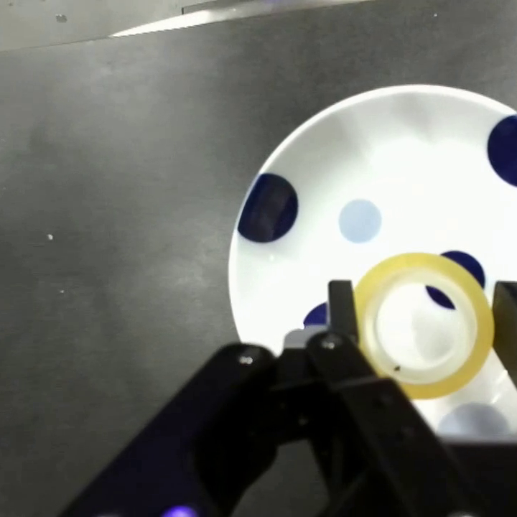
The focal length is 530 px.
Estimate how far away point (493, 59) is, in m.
0.213
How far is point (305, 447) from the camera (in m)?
0.226
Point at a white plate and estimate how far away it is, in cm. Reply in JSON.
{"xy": [416, 171], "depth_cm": 21.1}
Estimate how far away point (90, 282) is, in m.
0.260
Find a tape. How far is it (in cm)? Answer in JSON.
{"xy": [409, 268], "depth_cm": 17.8}
